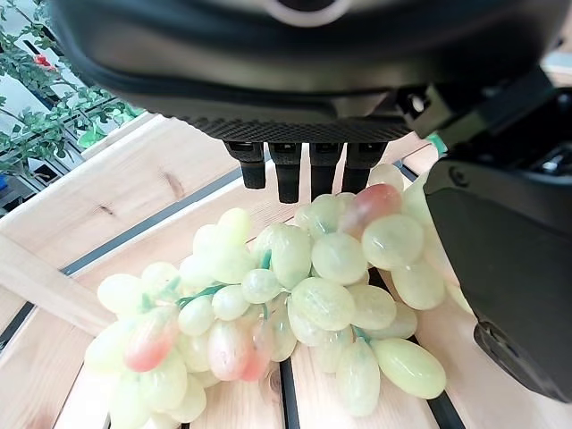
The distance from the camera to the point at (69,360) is 23 centimeters.
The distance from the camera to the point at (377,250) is 10 centimeters.
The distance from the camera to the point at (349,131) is 8 centimeters.
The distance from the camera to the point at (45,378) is 21 centimeters.
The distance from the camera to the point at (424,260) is 10 centimeters.
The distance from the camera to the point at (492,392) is 12 centimeters.
